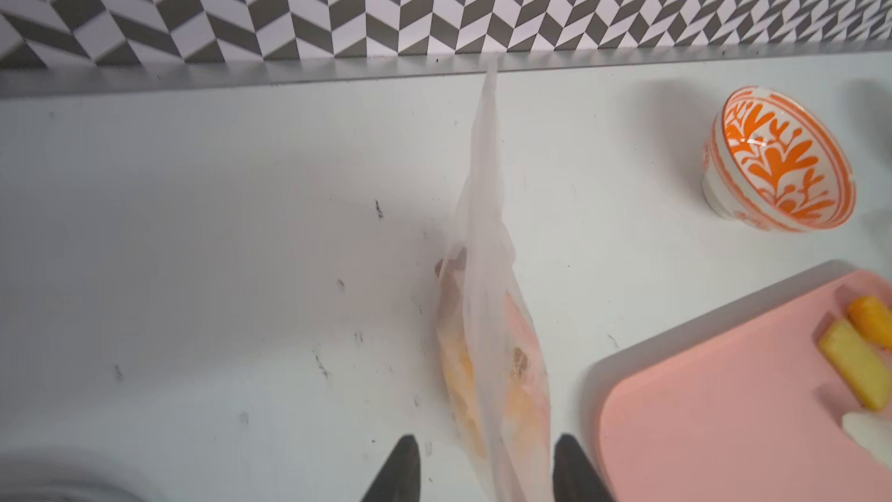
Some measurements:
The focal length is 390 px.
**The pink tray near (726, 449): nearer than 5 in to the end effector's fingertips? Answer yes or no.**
no

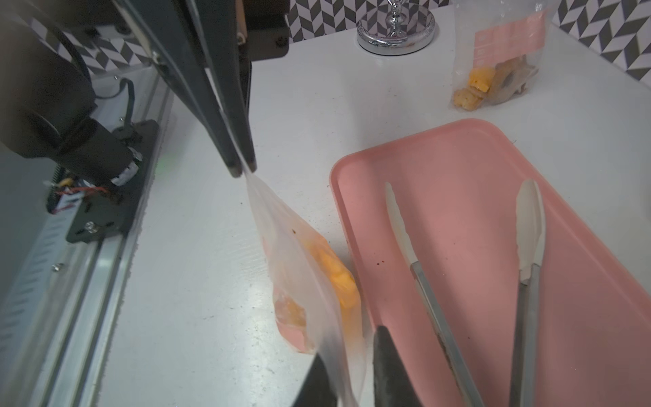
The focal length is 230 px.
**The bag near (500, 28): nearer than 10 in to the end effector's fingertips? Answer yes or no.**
no

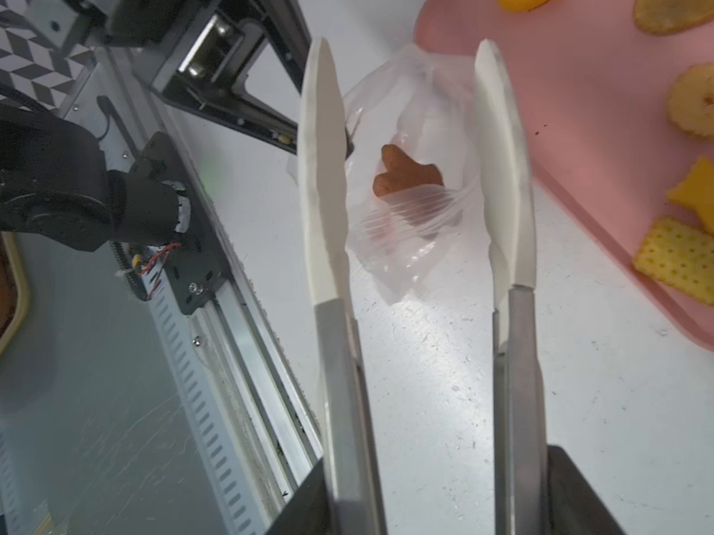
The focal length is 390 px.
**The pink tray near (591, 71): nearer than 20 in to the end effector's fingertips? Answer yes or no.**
yes

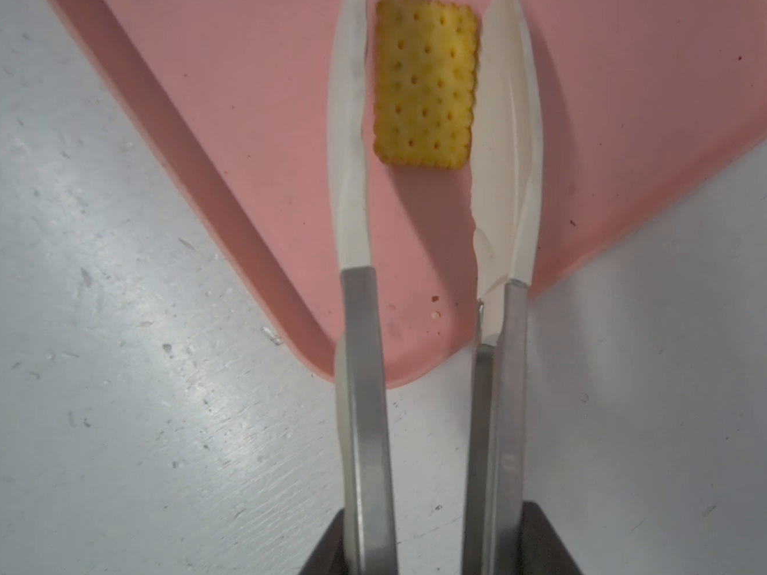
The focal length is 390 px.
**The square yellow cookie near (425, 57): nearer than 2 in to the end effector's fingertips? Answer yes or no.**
no

